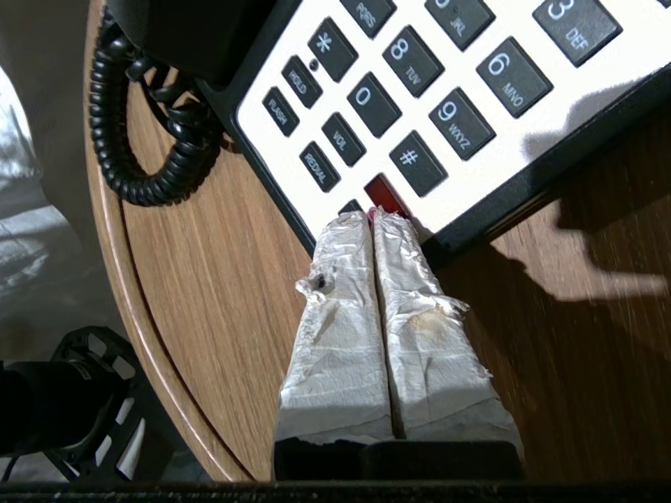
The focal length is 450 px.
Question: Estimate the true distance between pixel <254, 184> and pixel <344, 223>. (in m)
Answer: About 0.09 m.

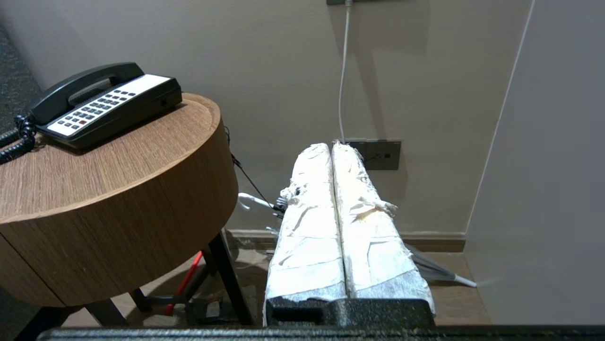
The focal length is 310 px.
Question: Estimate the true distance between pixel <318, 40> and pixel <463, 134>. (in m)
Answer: About 0.41 m.

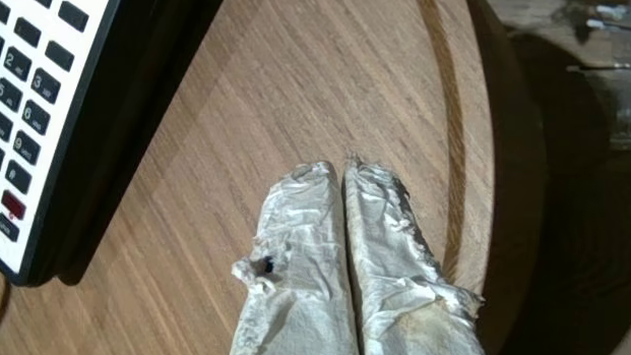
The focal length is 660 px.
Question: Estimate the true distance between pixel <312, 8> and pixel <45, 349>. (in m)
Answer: About 0.22 m.

